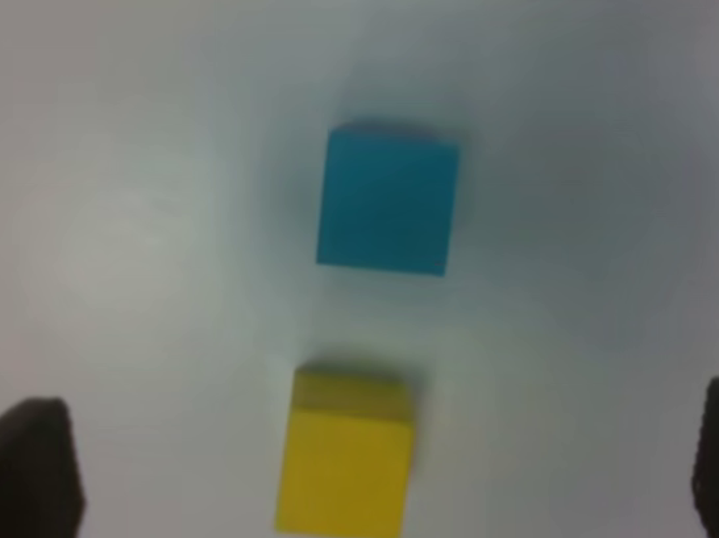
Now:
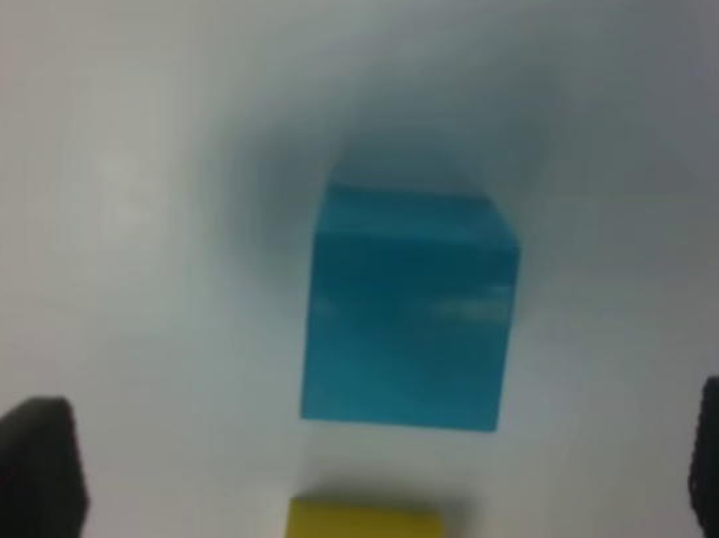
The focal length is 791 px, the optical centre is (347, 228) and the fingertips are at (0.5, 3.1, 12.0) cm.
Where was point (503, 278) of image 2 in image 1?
[448, 165]
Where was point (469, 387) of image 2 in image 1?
[426, 240]
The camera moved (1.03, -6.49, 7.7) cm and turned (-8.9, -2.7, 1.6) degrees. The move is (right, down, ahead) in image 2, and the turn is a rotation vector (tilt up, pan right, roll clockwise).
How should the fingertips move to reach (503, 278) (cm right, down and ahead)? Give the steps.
In image 1: (448, 165)
Lens distortion: small
With the camera's turn undone = (448, 165) rotated by (8.9, 2.7, -1.6) degrees = (486, 34)
Parallax in y = 34 - 278 = -244 px
Pixels from centre = 34 - 228 = -194 px
Depth = (focal length * move down - pixels from centre * move ahead) / parallax = (791 * (-6.49) - (-194) * 7.7) / (-244) = (-5133.59 - (-1493.8)) / (-244) = -3639.79 / (-244) = 14.9 cm
Right of the camera = (x - centre x) * depth / focal length = (503 - 347) * 14.9 / 791 = 2.9 cm
Down from the camera = (y - centre y) * depth / focal length = (278 - 228) * 14.9 / 791 = 0.9 cm
From the fingertips = (right, down, depth) - fingertips = (2.9, 0.9, 14.9) - (0.5, 3.1, 12.0) = (2.4, -2.2, 2.9) cm
Between the fingers? no
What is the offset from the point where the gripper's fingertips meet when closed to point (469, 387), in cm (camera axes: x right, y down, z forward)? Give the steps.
In image 1: (426, 240)
Lens distortion: small
With the camera's turn undone = (426, 240) rotated by (8.9, 2.7, -1.6) degrees = (463, 113)
Parallax in y = 113 - 387 = -274 px
Pixels from centre = 113 - 228 = -115 px
Depth = (focal length * move down - pixels from centre * move ahead) / parallax = (791 * (-6.49) - (-115) * 7.7) / (-274) = (-5133.59 - (-885.5)) / (-274) = -4248.09 / (-274) = 15.5 cm
Right of the camera = (x - centre x) * depth / focal length = (469 - 347) * 15.5 / 791 = 2.4 cm
Down from the camera = (y - centre y) * depth / focal length = (387 - 228) * 15.5 / 791 = 3.1 cm
From the fingertips = (right, down, depth) - fingertips = (2.4, 3.1, 15.5) - (0.5, 3.1, 12.0) = (1.9, 0.0, 3.5) cm
Between the fingers? no
